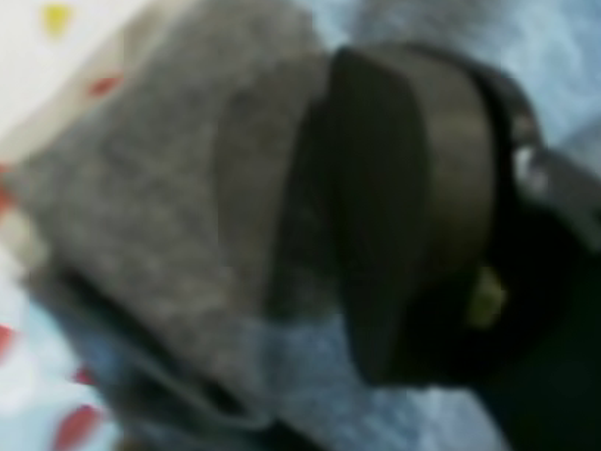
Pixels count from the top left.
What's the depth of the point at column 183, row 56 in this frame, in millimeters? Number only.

115

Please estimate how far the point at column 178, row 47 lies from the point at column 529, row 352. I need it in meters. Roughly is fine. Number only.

0.06

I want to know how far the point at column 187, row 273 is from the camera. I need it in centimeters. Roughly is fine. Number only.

12

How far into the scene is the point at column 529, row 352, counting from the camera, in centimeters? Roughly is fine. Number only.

9

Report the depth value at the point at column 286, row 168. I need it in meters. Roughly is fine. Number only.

0.12

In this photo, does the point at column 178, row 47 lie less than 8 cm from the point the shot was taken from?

nope

